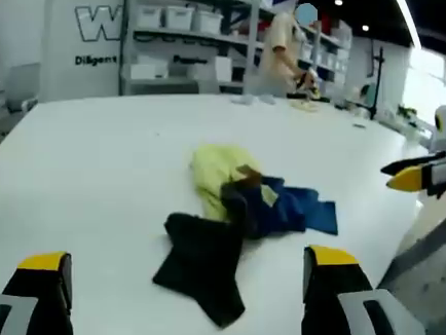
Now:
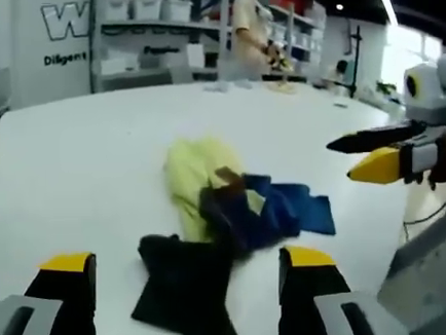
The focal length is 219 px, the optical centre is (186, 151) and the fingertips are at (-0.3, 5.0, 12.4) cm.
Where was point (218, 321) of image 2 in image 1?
[228, 290]
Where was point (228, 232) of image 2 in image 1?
[243, 214]
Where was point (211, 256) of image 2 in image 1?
[226, 233]
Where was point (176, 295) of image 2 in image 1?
[194, 263]
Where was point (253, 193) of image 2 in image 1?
[267, 189]
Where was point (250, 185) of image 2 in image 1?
[265, 182]
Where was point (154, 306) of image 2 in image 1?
[174, 274]
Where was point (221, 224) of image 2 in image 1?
[238, 208]
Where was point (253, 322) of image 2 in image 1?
[259, 293]
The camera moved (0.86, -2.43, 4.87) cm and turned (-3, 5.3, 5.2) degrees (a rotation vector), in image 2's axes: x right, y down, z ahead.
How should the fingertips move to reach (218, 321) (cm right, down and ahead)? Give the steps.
Match in image 1: (228, 290)
Lens distortion: too large to triangulate
Depth by eye ≈ 15.5 cm
Right of the camera ≈ 2.9 cm
Down from the camera ≈ 15.6 cm
Offset = (right, down, depth) - fingertips = (2.9, 15.6, 15.5) - (-0.3, 5.0, 12.4) = (3.2, 10.6, 3.1) cm
Would closing now pinch that exact spot? no
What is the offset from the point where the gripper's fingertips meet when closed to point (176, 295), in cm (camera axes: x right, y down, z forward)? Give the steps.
Match in image 1: (194, 263)
Lens distortion: too large to triangulate
Depth by eye ≈ 17.4 cm
Right of the camera ≈ -1.0 cm
Down from the camera ≈ 13.6 cm
Offset = (right, down, depth) - fingertips = (-1.0, 13.6, 17.4) - (-0.3, 5.0, 12.4) = (-0.7, 8.6, 5.0) cm
Would closing now pinch that exact spot? no
